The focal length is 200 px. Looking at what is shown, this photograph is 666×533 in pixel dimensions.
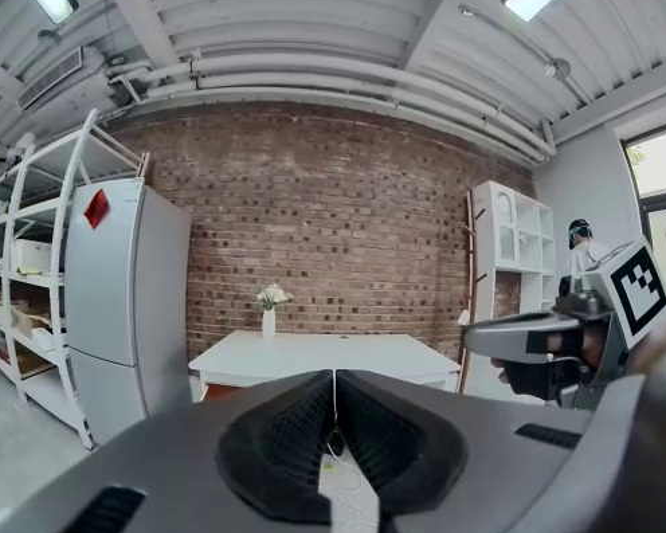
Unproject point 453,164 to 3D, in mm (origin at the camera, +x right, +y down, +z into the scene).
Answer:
(1118, -964, 1633)

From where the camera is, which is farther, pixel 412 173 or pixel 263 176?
pixel 412 173

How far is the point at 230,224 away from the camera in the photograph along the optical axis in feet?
4.367

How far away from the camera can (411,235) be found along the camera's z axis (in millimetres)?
1515

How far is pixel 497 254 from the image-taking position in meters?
1.267

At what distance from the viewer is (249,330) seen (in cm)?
130.7

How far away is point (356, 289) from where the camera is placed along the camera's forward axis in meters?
1.430

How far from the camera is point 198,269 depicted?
128.3 centimetres

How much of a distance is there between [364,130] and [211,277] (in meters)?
1.653

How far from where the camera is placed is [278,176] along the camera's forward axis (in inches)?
54.96

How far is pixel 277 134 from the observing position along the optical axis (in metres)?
1.414

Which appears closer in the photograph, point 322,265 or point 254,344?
point 254,344

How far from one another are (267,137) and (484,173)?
2.060 m

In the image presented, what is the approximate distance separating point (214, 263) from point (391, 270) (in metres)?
1.273

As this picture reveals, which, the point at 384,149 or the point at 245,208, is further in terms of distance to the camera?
the point at 384,149

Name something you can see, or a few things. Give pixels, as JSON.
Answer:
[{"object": "grey cabinet", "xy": [125, 318]}, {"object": "red diamond sticker", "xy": [96, 210]}]

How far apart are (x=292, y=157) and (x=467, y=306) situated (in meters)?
1.900

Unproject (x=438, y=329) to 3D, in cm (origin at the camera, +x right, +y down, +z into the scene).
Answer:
(86.6, 51.6, 151.3)
